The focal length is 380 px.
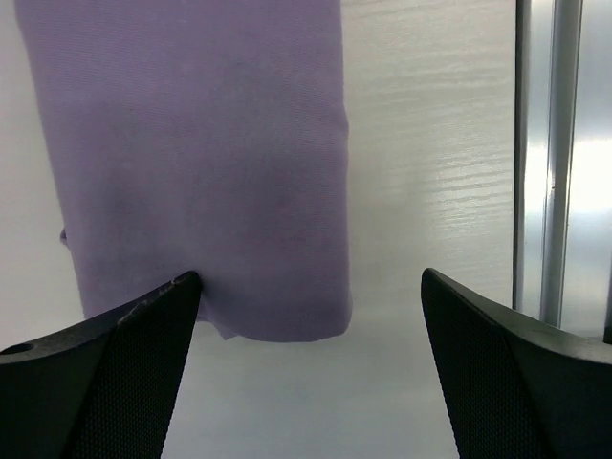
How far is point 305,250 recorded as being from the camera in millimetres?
169

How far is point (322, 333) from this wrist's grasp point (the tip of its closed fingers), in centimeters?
4.7

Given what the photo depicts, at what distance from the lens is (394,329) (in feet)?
0.640

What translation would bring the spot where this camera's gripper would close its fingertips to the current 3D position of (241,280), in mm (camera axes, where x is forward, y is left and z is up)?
(24, 31, -4)

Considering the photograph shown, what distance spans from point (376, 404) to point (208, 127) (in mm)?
172

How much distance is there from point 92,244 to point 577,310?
232mm

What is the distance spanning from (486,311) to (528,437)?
0.113ft

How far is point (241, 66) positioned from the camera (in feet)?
0.487

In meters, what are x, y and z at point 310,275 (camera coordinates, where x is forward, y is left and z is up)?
(0.173, 0.000, -0.021)

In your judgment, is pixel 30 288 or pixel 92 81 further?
pixel 30 288

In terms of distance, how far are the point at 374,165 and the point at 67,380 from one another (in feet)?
0.451

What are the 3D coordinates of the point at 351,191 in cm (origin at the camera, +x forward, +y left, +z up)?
(17.5, -1.9, 1.8)

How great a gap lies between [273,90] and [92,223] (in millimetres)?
101

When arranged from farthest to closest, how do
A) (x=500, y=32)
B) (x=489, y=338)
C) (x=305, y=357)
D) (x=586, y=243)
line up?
(x=305, y=357) > (x=586, y=243) > (x=500, y=32) > (x=489, y=338)

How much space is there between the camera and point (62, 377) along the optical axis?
0.067m

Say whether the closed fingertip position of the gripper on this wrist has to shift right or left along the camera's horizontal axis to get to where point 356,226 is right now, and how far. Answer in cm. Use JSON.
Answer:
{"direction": "right", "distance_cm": 2.3}

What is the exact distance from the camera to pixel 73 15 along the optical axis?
149mm

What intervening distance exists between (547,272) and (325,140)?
0.399 ft

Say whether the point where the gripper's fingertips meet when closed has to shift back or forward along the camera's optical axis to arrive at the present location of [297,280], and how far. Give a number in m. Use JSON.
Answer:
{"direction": "forward", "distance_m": 0.024}

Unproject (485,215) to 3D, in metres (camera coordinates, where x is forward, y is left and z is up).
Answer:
(0.171, -0.080, 0.007)

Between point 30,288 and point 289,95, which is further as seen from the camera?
point 30,288

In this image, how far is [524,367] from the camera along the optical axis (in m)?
0.077

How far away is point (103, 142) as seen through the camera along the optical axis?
0.519ft

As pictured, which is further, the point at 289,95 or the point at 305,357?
the point at 305,357

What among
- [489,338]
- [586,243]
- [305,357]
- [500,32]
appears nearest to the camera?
[489,338]

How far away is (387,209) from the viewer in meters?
0.176

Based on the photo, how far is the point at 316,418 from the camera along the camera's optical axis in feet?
0.722
